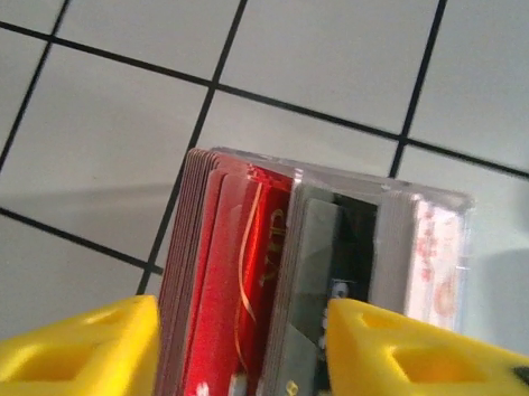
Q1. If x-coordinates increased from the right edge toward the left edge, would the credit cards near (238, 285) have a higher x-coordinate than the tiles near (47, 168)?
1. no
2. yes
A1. 1

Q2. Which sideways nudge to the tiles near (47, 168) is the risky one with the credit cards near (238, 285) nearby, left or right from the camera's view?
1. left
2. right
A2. 2

